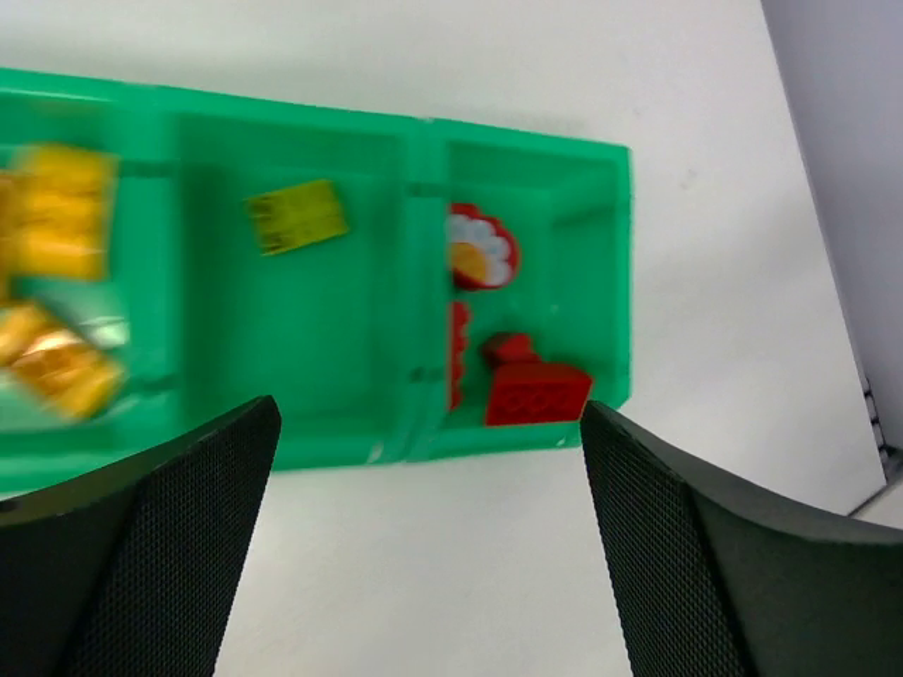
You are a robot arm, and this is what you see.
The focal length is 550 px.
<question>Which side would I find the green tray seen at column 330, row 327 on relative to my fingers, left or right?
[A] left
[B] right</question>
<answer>[A] left</answer>
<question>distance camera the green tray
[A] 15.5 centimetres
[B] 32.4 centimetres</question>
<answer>[B] 32.4 centimetres</answer>
